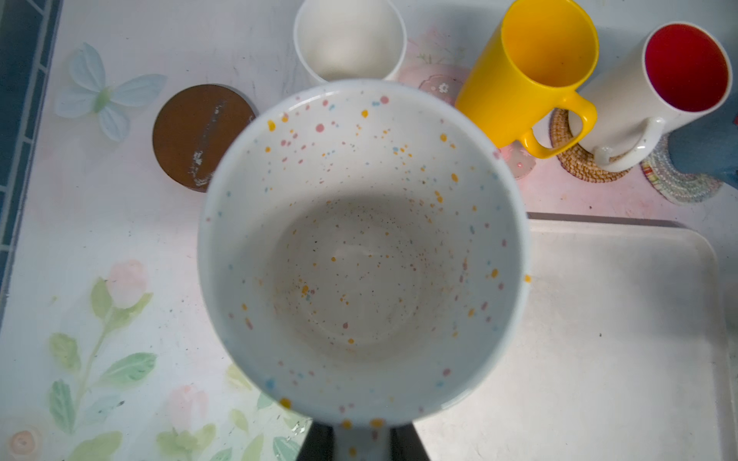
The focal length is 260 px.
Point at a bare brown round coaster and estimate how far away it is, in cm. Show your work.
Location: (200, 135)
Edge pixels: (167, 174), (225, 87)
Apparent size = sqrt((225 - 167)**2 + (174 - 87)**2) = 105 px
Physical size ~ 10.8 cm
Distance = focal length * physical size / apparent size = 260 * 10.8 / 105 = 26.7 cm
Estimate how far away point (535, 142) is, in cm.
26.8
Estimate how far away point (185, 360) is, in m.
0.253
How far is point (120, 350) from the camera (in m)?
0.250
